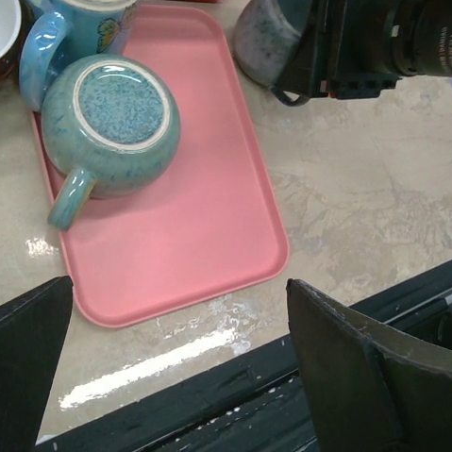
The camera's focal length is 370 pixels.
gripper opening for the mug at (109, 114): 3.9 inches
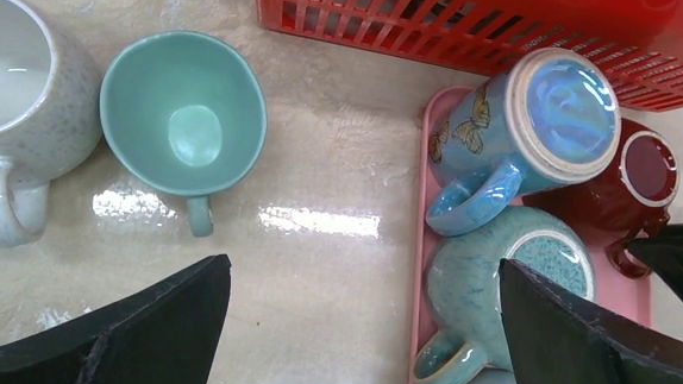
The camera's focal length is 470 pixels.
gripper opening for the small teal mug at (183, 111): 3.6 inches
